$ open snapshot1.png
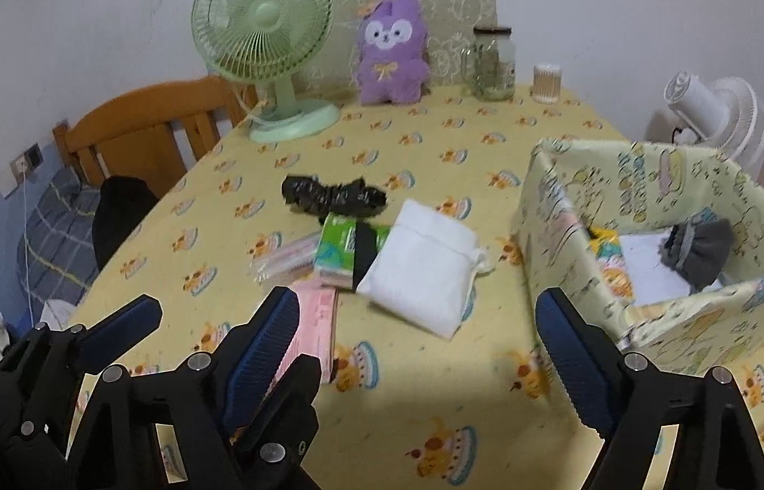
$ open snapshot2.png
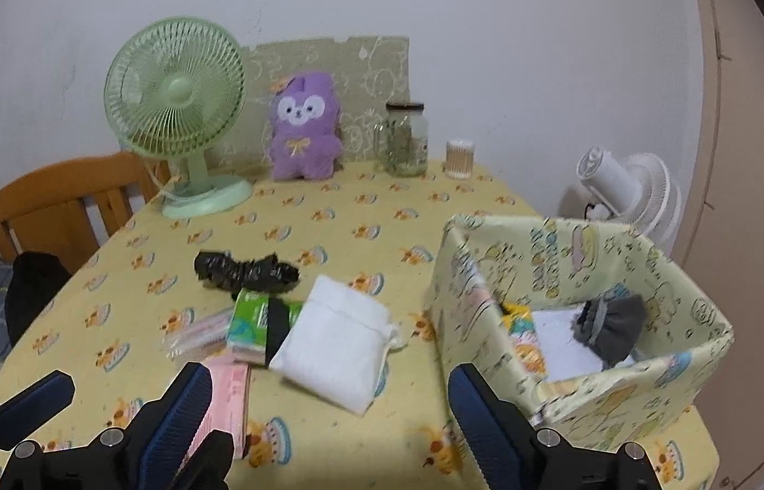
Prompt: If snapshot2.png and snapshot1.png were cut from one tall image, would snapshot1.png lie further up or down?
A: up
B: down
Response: B

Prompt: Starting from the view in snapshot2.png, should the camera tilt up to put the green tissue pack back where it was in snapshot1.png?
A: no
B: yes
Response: A

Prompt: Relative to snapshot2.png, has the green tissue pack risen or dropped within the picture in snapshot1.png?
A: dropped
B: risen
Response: B

